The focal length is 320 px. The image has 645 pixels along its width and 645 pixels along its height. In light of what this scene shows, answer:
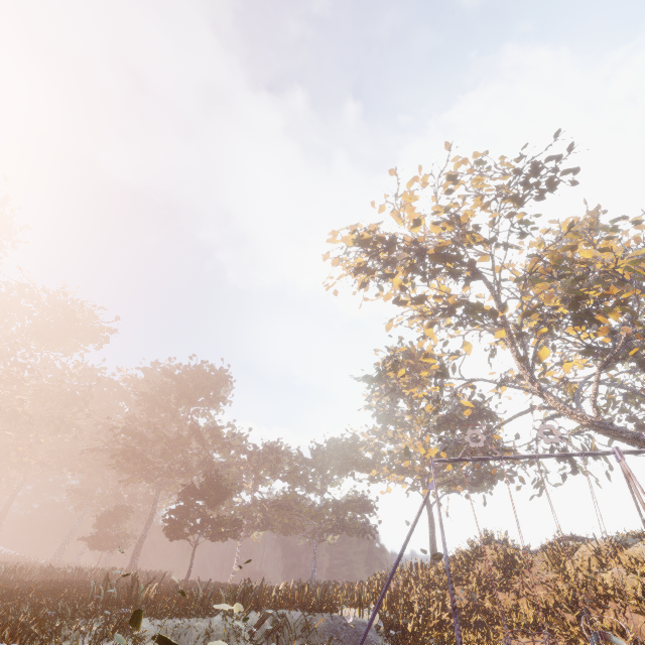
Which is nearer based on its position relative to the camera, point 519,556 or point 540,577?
point 540,577

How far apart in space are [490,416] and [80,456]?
6167 centimetres

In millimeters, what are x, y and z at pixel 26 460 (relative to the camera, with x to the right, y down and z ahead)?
(-48468, 22541, 52844)

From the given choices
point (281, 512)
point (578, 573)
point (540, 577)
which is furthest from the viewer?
point (281, 512)

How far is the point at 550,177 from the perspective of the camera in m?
19.1

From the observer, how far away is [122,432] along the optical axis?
38000mm

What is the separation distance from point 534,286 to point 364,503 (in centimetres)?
3573

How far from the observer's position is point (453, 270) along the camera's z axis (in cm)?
2156

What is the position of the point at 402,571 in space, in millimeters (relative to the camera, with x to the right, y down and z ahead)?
(6382, 19868, 25688)

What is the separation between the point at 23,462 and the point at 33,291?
29.3 m

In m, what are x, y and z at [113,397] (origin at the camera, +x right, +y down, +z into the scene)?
(-38.54, 13.84, 59.44)

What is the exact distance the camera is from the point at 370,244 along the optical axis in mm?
24250

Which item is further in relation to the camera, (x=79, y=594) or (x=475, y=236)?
(x=475, y=236)

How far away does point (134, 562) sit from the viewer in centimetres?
3794

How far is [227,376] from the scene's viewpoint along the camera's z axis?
4816 centimetres

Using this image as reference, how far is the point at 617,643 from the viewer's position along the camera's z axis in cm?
993

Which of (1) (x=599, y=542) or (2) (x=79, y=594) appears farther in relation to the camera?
(1) (x=599, y=542)

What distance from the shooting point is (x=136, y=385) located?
60438 millimetres

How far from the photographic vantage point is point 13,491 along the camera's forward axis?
55562mm

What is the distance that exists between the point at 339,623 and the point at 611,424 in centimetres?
1972

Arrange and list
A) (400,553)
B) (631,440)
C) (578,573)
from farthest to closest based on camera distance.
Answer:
(631,440) > (578,573) > (400,553)

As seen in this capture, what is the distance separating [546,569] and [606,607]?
465 cm

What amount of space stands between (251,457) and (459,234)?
136 feet
